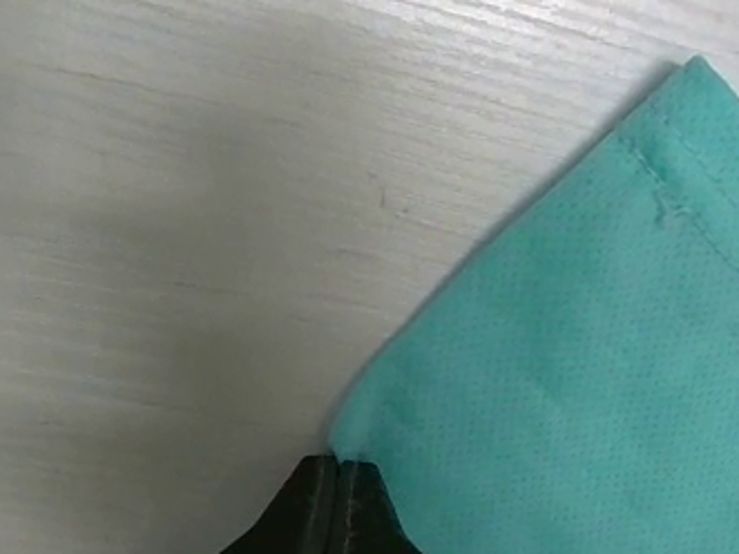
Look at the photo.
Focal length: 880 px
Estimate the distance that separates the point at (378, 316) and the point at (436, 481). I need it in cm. About 3.1 centimetres.
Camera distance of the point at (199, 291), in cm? It's 13.9 centimetres away.
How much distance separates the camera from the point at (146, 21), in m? It's about 0.128 metres away.
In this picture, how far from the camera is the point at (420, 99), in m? Depth: 0.134 metres.
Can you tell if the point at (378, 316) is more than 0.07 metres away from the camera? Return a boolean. true
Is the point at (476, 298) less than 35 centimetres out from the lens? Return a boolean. true
